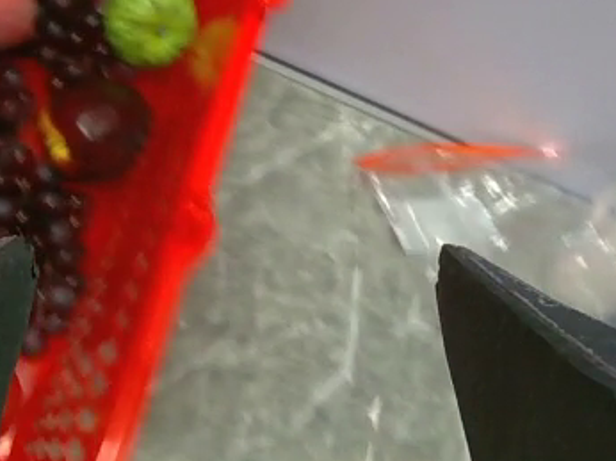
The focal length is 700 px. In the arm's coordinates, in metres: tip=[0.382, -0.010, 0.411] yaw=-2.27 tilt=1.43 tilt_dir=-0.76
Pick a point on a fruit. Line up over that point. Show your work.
Fruit: at (152, 15)
Where the gripper would land: (81, 423)
Gap right in the image ≈ 0.022 m
Gap up in the image ≈ 0.314 m
Image right, in the arm's axes = (cos(yaw), sin(yaw)) = (cos(-2.27), sin(-2.27)) = (-0.644, -0.765)
Image up, in the arm's axes = (-sin(yaw), cos(yaw)) = (0.765, -0.644)
Move = gap right * image right + gap up * image up = 0.022 * (-0.644, -0.765) + 0.314 * (0.765, -0.644) = (0.226, -0.219) m
Target = tip + move = (0.382, -0.010) + (0.226, -0.219) = (0.608, -0.229) m
Length of the move = sqrt(0.226^2 + (-0.219)^2) = 0.315 m
Lined up already (within 0.02 m)? 0.315 >= 0.02, so no
